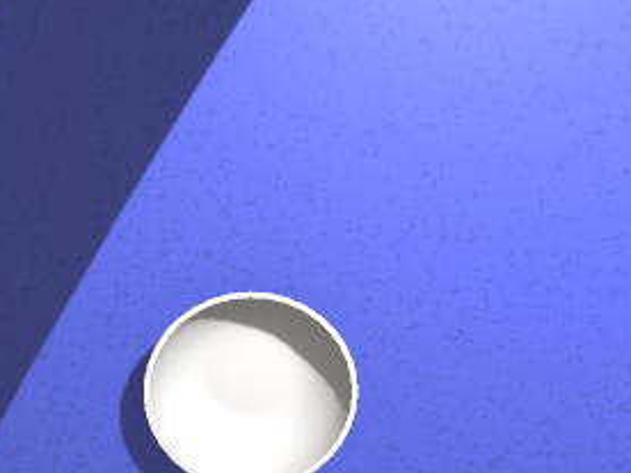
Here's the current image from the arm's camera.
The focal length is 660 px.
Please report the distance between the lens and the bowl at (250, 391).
Approx. 37.5 cm.
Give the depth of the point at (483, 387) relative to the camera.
Approx. 39.7 cm.
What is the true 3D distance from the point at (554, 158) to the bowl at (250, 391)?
Approx. 21.0 cm.
